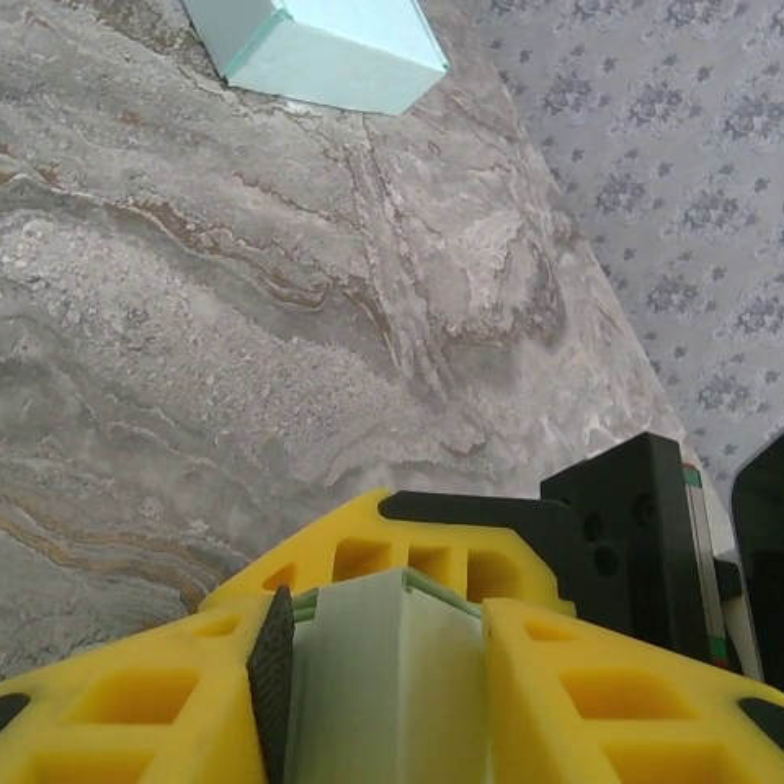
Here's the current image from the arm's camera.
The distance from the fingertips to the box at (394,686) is two centimetres.
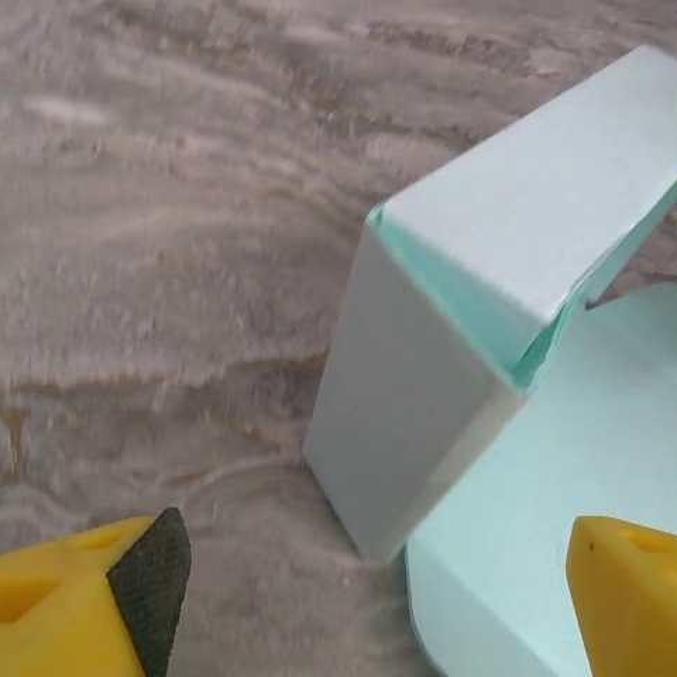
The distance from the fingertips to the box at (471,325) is four centimetres.
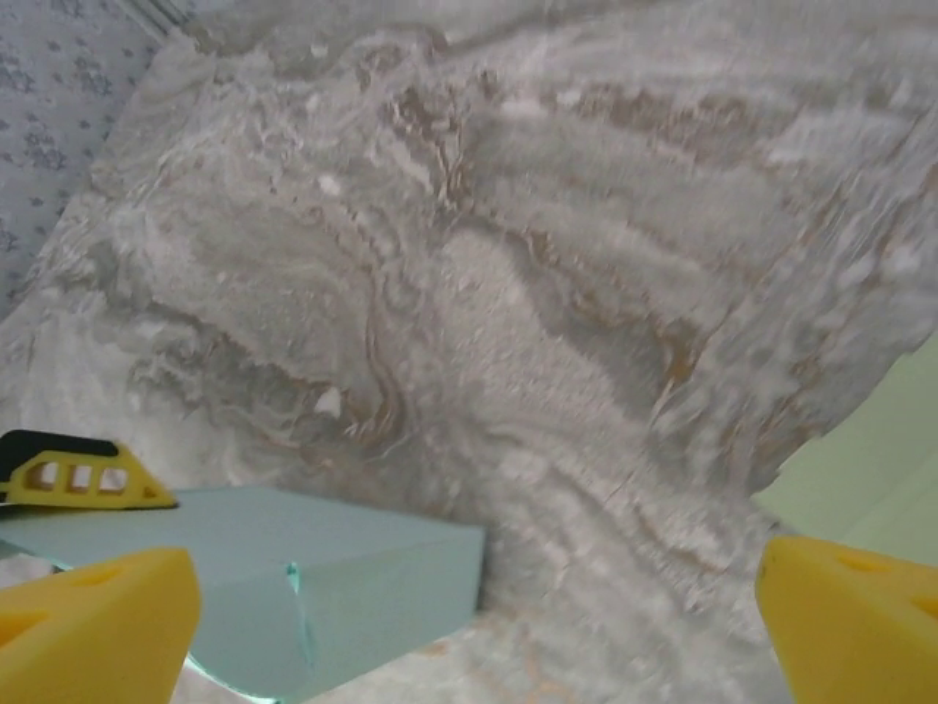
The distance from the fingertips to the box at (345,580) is ten centimetres.
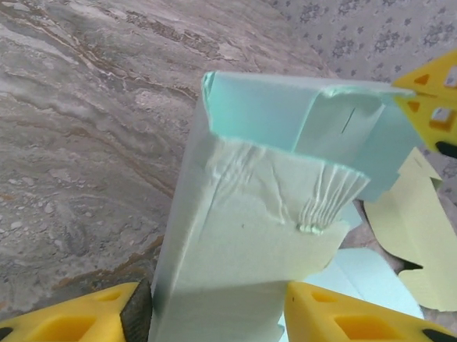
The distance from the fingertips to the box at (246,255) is two centimetres.
